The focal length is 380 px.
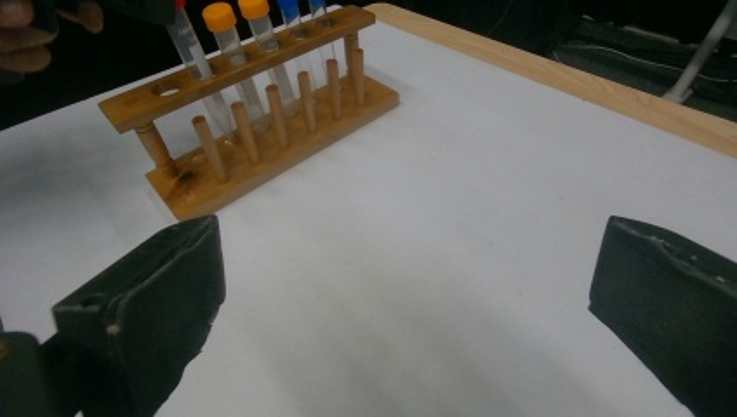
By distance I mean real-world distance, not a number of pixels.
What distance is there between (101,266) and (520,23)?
1.616 meters

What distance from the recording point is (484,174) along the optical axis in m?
0.323

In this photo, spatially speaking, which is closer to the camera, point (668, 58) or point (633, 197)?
point (633, 197)

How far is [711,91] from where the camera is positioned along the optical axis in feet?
4.803

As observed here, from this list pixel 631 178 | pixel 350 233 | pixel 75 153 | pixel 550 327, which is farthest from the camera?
pixel 75 153

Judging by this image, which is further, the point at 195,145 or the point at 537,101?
the point at 537,101

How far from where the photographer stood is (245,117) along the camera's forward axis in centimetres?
28.7

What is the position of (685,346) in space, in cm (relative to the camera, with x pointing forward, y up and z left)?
(6.6, -2.4, -5.6)

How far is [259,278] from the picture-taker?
26.1 cm

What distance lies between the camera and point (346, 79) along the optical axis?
398 mm

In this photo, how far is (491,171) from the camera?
0.325 meters

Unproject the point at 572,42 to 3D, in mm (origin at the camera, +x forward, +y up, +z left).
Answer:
(1777, 785, -970)

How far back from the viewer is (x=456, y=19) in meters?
1.521

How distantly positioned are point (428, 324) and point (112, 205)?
272 mm

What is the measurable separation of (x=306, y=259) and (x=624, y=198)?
0.253 metres

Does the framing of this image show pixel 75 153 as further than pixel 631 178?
Yes

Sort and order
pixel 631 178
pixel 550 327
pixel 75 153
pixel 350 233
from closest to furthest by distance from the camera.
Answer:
pixel 550 327, pixel 350 233, pixel 631 178, pixel 75 153

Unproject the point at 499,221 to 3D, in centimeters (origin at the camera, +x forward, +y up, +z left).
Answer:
(28.7, -1.0, -10.0)

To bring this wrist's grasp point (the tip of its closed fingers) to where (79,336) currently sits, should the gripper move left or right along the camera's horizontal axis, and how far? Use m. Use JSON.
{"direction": "left", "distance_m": 0.051}

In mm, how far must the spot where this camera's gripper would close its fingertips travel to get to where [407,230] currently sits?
174

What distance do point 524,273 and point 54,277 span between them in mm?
329

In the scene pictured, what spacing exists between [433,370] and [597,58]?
191.6cm

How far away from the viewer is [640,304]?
0.074 metres

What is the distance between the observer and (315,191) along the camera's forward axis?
31.6 centimetres

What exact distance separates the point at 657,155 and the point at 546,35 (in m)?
1.470

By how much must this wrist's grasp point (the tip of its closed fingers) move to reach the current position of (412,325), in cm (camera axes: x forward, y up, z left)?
(12.1, -6.6, -1.9)

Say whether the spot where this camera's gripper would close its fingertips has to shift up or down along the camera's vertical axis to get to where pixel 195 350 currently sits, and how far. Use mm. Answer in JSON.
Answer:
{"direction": "down", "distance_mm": 22}
